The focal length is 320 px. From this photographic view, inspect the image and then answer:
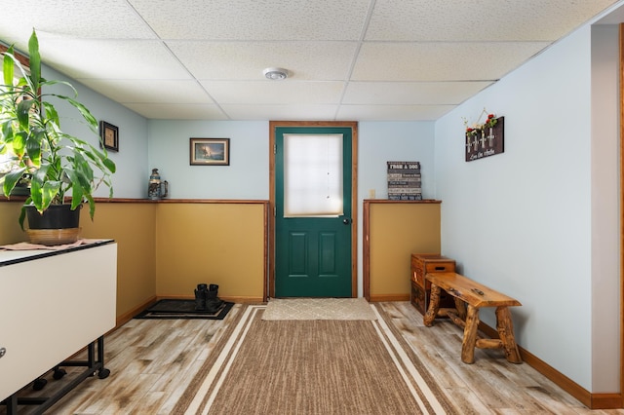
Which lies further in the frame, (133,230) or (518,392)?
(133,230)

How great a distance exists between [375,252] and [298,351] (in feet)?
5.72

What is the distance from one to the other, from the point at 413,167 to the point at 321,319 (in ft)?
7.09

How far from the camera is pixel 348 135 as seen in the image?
406 centimetres

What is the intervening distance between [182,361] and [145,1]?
2333mm

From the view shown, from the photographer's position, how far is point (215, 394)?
6.50 feet

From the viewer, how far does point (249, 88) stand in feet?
9.42

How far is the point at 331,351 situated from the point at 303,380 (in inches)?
18.9

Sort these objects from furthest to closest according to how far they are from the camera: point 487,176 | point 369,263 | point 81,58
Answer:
point 369,263, point 487,176, point 81,58

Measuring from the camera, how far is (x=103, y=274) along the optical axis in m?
2.14

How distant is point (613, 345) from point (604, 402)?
1.09 feet

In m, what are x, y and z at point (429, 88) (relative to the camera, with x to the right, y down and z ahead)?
(1.06, -1.07, 2.89)

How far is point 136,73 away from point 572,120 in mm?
3092

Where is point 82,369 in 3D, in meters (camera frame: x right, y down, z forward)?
(-1.65, 1.17, 2.31)

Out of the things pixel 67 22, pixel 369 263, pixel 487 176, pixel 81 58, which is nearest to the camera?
pixel 67 22

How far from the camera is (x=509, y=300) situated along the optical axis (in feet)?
7.66

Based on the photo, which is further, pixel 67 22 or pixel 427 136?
pixel 427 136

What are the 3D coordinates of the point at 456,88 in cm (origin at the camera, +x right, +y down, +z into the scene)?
(130, -108, 289)

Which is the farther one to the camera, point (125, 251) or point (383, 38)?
point (125, 251)

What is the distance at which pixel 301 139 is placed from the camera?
4.06 metres

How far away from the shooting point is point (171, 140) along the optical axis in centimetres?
399

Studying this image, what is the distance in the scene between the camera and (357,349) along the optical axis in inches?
103

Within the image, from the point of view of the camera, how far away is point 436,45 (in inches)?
82.7
